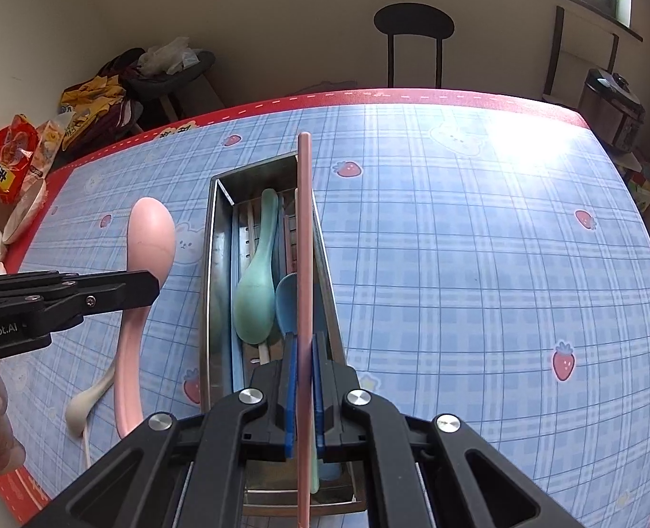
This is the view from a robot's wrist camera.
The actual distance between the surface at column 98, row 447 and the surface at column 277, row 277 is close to 26.2 centimetres.
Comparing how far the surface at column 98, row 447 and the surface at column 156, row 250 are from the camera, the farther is the surface at column 98, row 447.
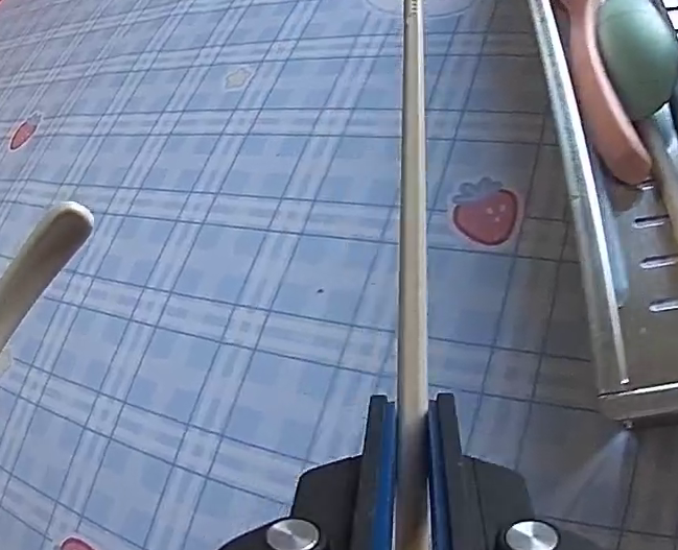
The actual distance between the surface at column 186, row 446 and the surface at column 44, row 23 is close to 43.2 centimetres.
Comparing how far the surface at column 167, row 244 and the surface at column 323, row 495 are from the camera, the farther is the surface at column 167, row 244.
